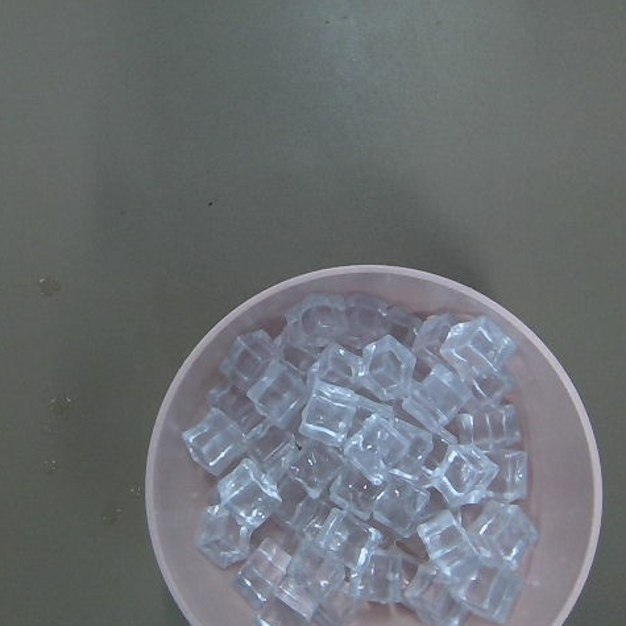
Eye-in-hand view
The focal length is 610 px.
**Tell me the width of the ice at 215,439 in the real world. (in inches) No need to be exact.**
1 inch

